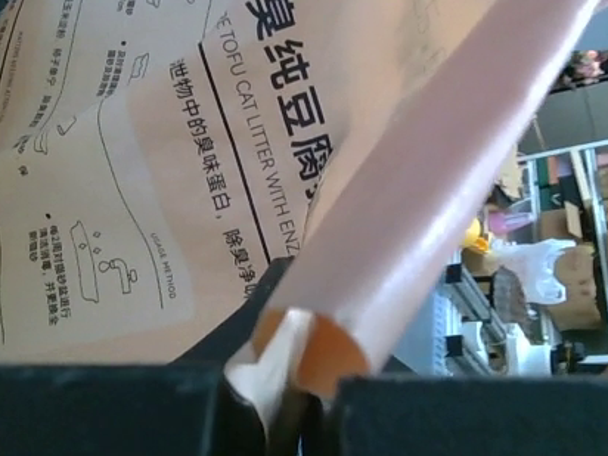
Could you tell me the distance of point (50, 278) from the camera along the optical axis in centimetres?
16.2

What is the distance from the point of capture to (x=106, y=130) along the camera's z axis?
6.23 inches

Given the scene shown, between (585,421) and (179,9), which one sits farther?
(179,9)

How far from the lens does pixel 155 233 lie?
0.508 feet

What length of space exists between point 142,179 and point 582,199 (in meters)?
4.096

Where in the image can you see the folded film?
[329,347]

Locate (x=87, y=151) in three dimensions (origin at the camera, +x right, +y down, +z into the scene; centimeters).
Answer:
(-6.1, -2.2, 16.0)

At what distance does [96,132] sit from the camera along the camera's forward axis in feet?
0.524

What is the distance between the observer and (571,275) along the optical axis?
3469mm

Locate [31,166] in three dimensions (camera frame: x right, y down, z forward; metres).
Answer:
(-0.079, -0.018, 0.165)

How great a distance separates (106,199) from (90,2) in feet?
0.207

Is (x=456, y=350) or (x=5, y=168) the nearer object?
(x=5, y=168)

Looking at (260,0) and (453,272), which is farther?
(453,272)

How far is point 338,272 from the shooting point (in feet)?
0.240

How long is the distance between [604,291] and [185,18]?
396.6cm

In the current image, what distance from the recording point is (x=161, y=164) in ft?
0.501

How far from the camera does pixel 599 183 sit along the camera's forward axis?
3.826 m

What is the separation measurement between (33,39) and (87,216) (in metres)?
0.062
